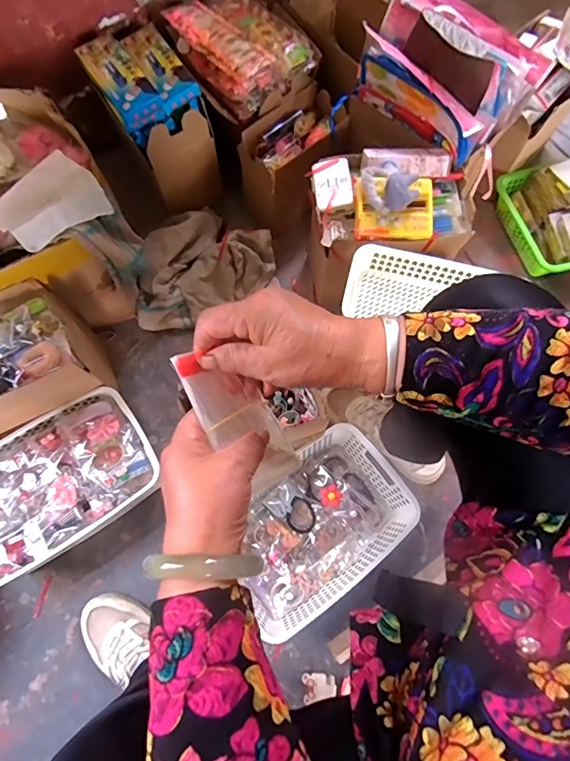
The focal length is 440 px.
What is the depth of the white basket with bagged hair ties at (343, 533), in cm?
69.9
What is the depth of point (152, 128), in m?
0.766
